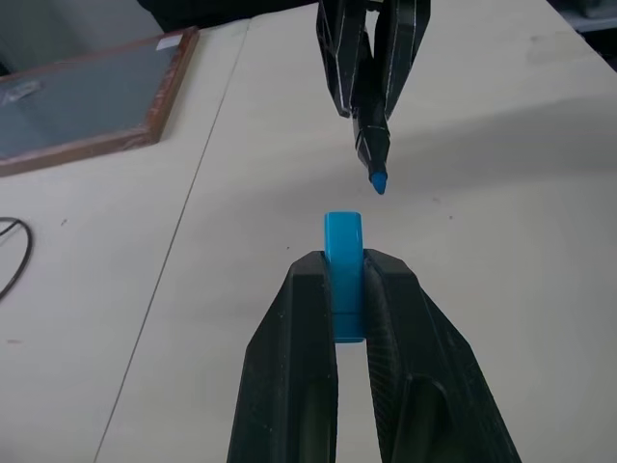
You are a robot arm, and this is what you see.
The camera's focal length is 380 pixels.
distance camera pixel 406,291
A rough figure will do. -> Pixel 406,291 sits about 7 cm away.
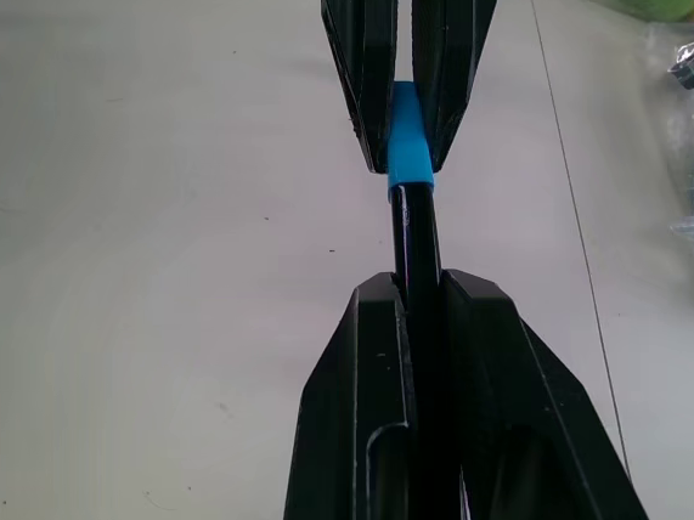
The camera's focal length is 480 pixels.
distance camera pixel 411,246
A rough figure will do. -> Pixel 411,246 sits about 9 cm away.
